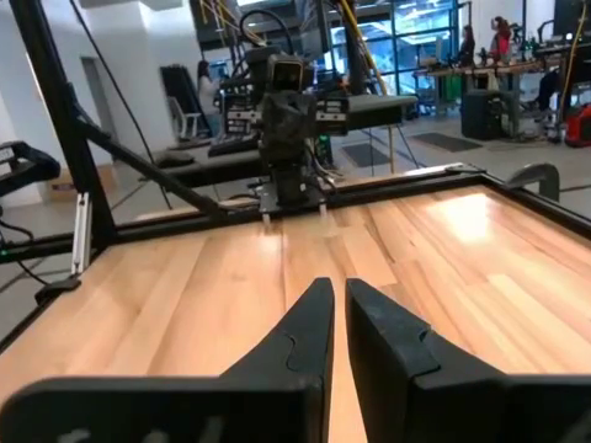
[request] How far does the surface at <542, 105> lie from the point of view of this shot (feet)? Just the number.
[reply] 16.2
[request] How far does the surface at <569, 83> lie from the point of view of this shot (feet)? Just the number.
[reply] 14.1
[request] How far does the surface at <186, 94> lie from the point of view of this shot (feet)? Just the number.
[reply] 18.3
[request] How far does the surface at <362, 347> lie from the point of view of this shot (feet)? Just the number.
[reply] 0.3
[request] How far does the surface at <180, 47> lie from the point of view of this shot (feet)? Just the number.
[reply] 17.7
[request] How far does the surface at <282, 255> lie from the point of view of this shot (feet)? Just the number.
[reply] 2.0
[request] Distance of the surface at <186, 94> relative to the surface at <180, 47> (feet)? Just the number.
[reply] 2.0
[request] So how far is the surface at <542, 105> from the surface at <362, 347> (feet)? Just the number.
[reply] 19.5
